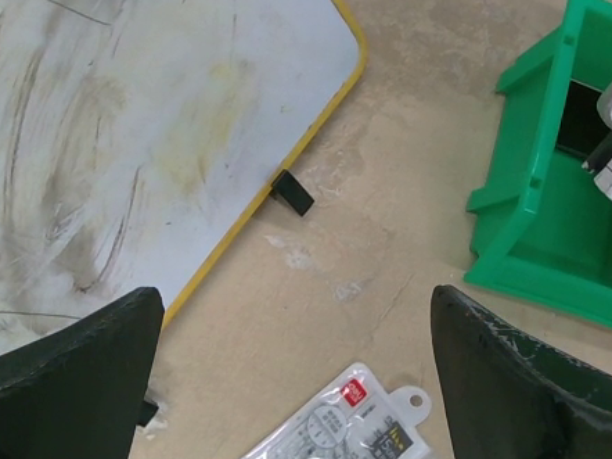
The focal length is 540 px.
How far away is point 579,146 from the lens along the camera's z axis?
372mm

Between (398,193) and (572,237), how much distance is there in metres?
0.131

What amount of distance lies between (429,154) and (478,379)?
0.277 metres

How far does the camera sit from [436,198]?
36.2cm

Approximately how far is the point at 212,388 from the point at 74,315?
0.097 metres

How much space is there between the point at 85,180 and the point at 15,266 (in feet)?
0.162

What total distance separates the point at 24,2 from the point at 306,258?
203mm

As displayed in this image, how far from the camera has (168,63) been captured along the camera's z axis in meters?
0.265

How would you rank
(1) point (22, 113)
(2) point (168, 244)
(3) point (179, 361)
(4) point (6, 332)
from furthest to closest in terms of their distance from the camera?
1. (3) point (179, 361)
2. (2) point (168, 244)
3. (4) point (6, 332)
4. (1) point (22, 113)

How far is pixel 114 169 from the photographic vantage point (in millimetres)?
264

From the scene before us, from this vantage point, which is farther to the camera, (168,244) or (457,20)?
(457,20)

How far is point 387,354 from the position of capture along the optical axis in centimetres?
34.5

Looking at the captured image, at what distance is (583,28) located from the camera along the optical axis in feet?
1.048

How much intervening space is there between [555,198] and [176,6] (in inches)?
11.02

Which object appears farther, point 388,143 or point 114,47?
point 388,143

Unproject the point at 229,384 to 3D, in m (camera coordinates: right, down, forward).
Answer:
(-0.046, 0.093, 0.329)

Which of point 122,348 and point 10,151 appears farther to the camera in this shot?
point 10,151

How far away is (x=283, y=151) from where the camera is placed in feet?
1.047

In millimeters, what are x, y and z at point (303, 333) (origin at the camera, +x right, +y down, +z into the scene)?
(-1, 64, 339)

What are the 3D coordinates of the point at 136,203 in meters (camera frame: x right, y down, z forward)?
(-0.086, -0.014, 0.275)

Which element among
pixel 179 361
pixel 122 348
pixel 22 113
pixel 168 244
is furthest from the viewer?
pixel 179 361

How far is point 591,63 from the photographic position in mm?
346

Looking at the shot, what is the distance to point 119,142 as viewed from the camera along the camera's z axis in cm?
26.2
